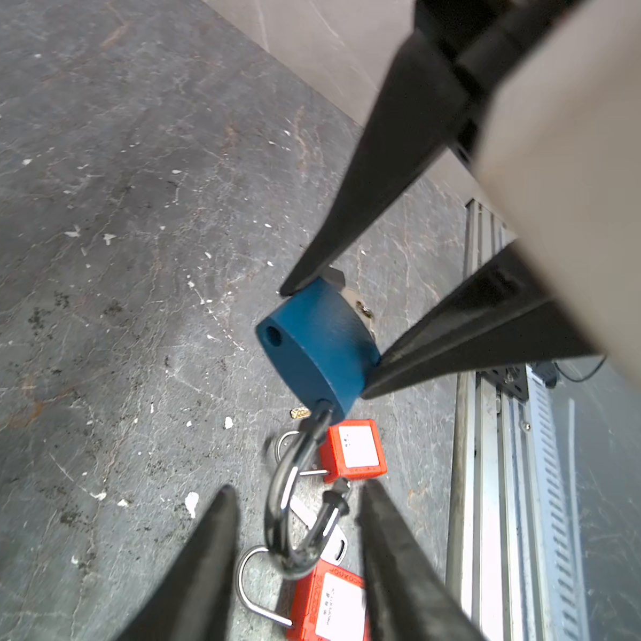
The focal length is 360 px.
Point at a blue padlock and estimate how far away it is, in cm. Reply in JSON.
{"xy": [316, 339], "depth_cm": 10.7}
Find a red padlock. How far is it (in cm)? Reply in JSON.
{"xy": [330, 610], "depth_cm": 20.4}
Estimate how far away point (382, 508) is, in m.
0.08
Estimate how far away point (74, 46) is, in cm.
39.9
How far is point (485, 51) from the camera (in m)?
0.07
